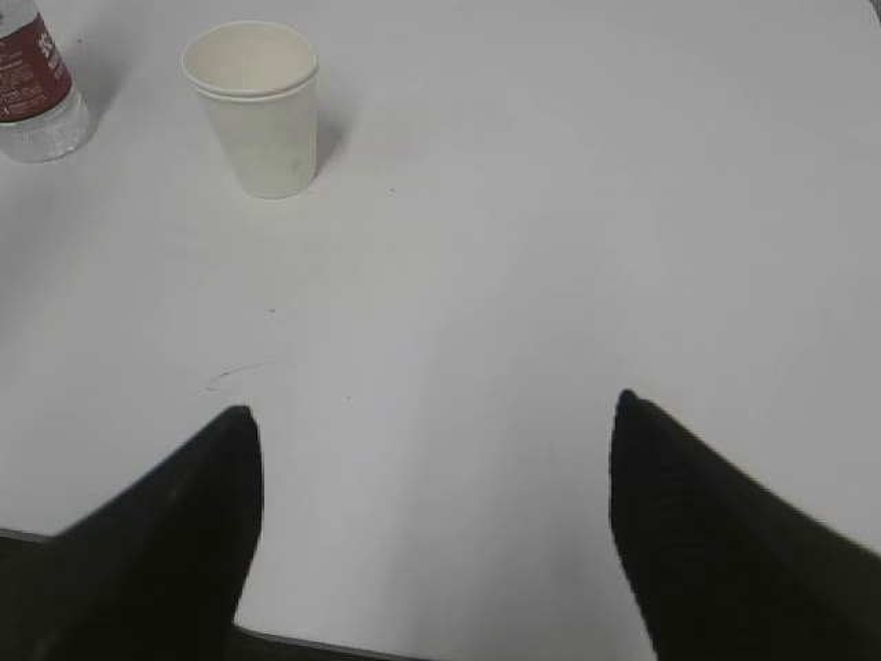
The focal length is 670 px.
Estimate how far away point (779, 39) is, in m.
0.577
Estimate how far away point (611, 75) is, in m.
0.542
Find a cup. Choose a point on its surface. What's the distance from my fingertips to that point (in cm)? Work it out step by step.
Where the fingertips would meet: at (437, 447), depth ≈ 12.1 cm
Cup: at (260, 112), depth ≈ 37.7 cm
Ahead = object depth - fingertip depth = 37.7 - 12.1 = 25.6 cm
Right of the fingertips ≈ -10.0 cm
Down from the fingertips ≈ -13.3 cm
Distance = sqrt(ahead^2 + right^2 + down^2) = sqrt(25.6^2 + (-10.0)^2 + (-13.3)^2) = 30.5 cm
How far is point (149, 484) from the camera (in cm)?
9.0
